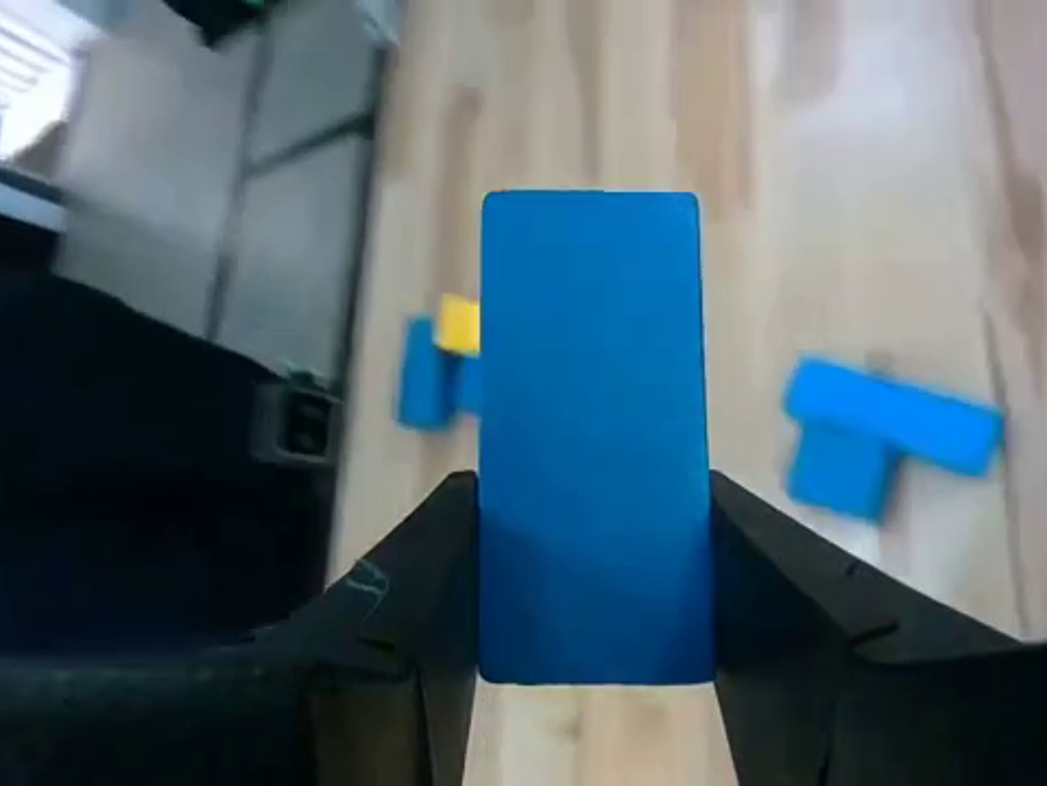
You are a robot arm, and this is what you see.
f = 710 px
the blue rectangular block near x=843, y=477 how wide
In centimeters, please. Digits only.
3.7
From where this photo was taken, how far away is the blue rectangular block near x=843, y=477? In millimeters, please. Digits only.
260
